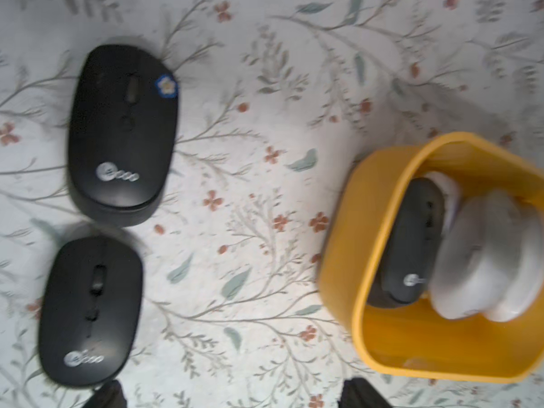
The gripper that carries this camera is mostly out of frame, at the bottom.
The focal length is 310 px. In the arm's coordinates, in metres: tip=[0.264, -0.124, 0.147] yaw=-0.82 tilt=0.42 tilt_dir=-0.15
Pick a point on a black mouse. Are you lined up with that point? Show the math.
Black mouse: at (124, 109)
Where the gripper would land: (168, 258)
Offset right in the image ~ -0.024 m
Offset up in the image ~ 0.090 m
Image right, in the arm's axes = (cos(yaw), sin(yaw)) = (cos(-0.82), sin(-0.82)) = (0.682, -0.731)
Image up, in the arm's axes = (-sin(yaw), cos(yaw)) = (0.731, 0.682)
Move = offset right * image right + offset up * image up = -0.024 * (0.682, -0.731) + 0.090 * (0.731, 0.682) = (0.049, 0.079) m
Target = tip + move = (0.264, -0.124) + (0.049, 0.079) = (0.313, -0.045) m
Distance to move = sqrt(0.049**2 + 0.079**2) = 0.093 m
Lined up (within 0.02 m)? 0.093 >= 0.02, so no
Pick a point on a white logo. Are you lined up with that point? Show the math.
White logo: at (106, 171)
Where the gripper would land: (168, 258)
Offset right in the image ~ -0.035 m
Offset up in the image ~ 0.059 m
Image right, in the arm's axes = (cos(yaw), sin(yaw)) = (cos(-0.82), sin(-0.82)) = (0.682, -0.731)
Image up, in the arm's axes = (-sin(yaw), cos(yaw)) = (0.731, 0.682)
Move = offset right * image right + offset up * image up = -0.035 * (0.682, -0.731) + 0.059 * (0.731, 0.682) = (0.019, 0.066) m
Target = tip + move = (0.264, -0.124) + (0.019, 0.066) = (0.283, -0.058) m
Distance to move = sqrt(0.019**2 + 0.066**2) = 0.069 m
Lined up (within 0.02 m)? 0.069 >= 0.02, so no
